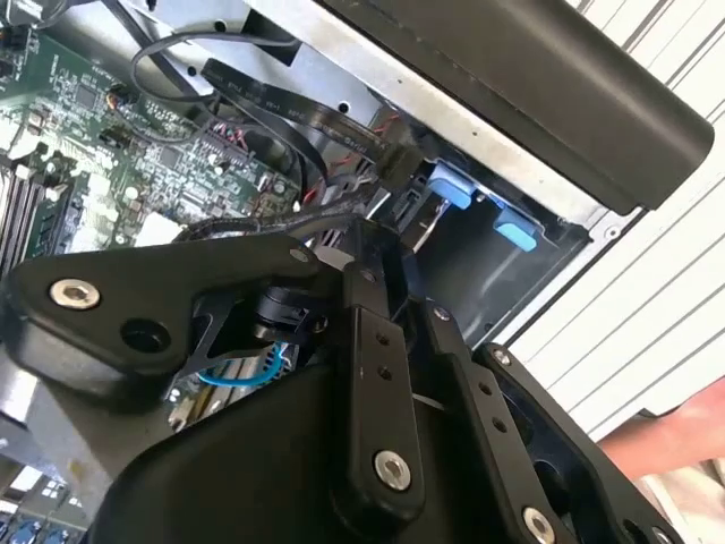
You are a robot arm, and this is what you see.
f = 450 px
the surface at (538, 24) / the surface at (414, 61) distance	36 millimetres
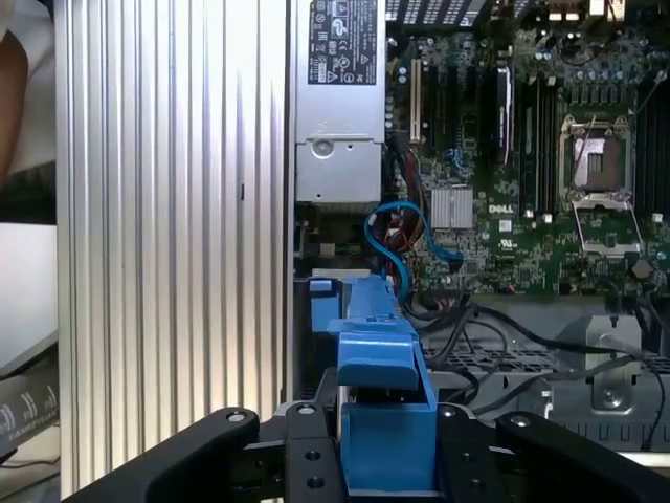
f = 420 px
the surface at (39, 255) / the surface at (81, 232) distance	161 millimetres
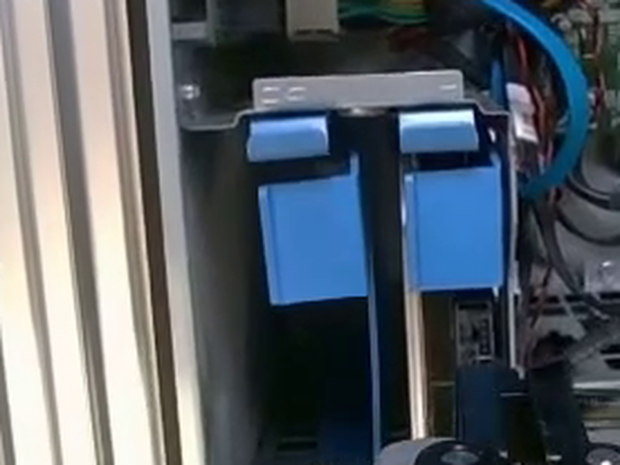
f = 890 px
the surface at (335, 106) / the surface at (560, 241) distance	177 millimetres
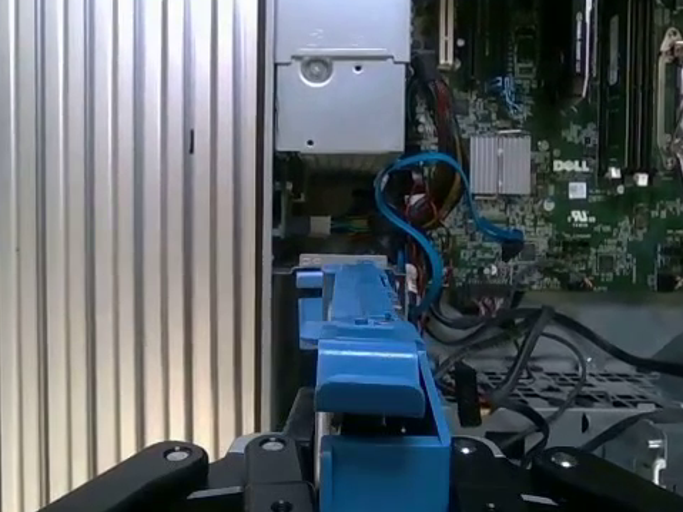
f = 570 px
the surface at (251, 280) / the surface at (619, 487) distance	362 millimetres
